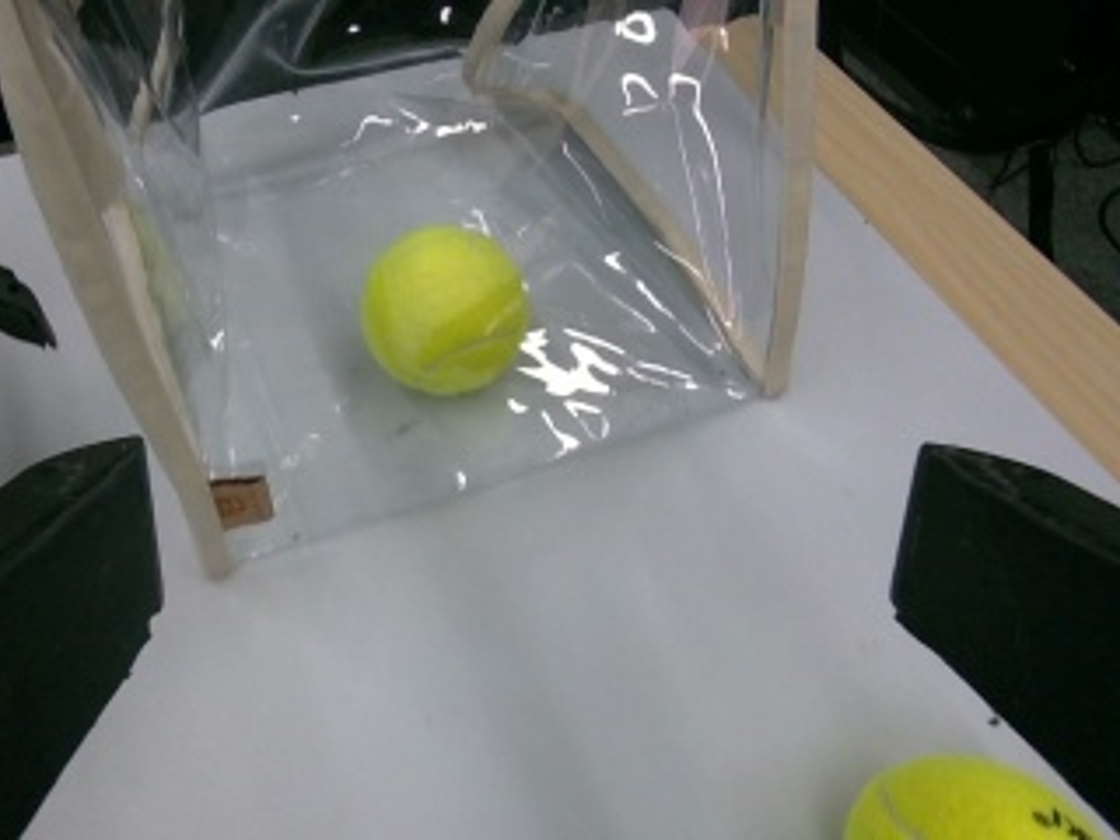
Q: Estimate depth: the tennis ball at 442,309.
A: The depth is 0.276 meters.
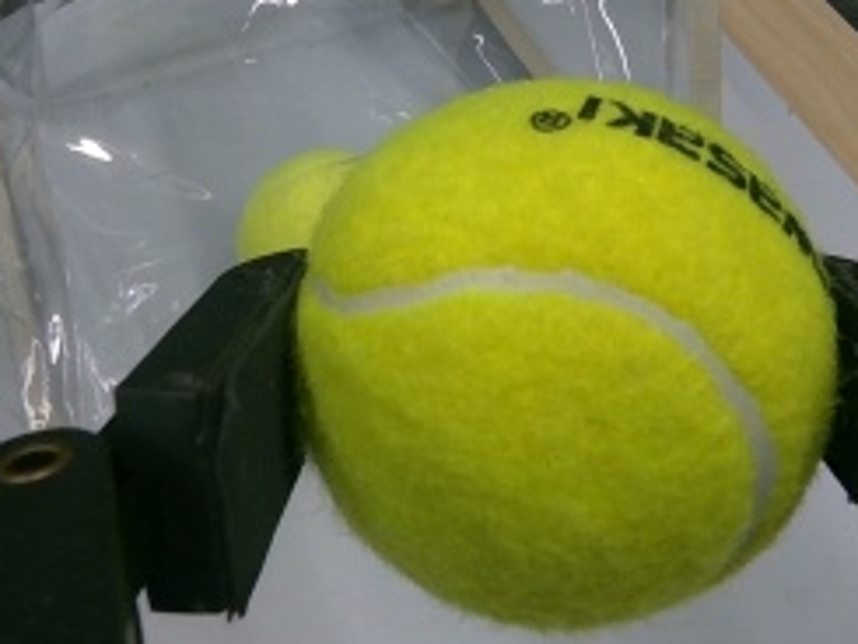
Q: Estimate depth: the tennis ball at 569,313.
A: The depth is 0.070 meters.
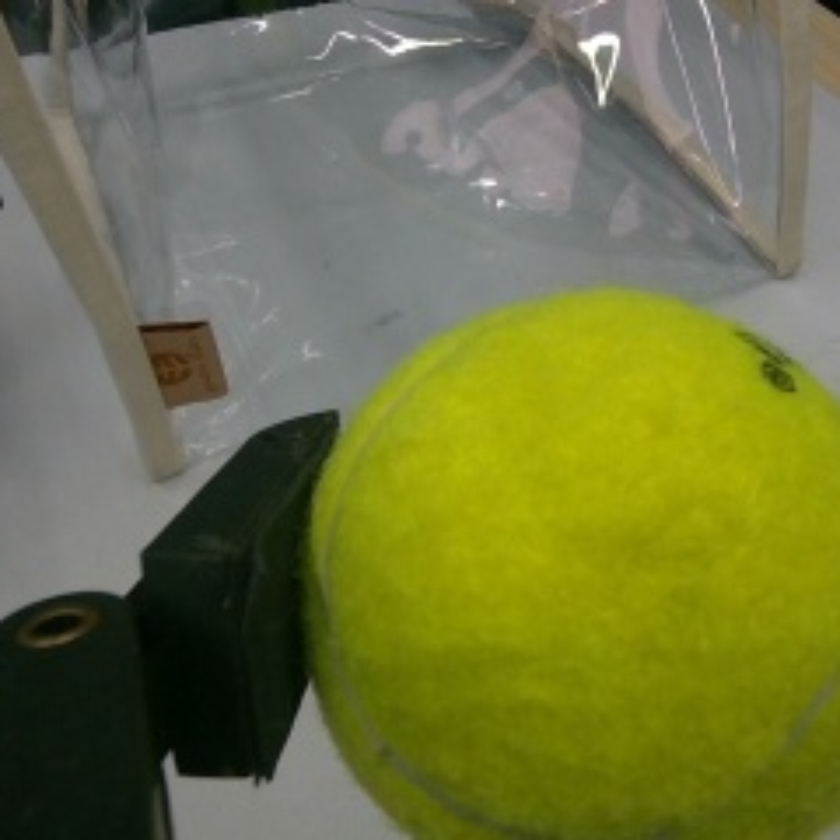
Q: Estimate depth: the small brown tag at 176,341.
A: The depth is 0.200 meters.
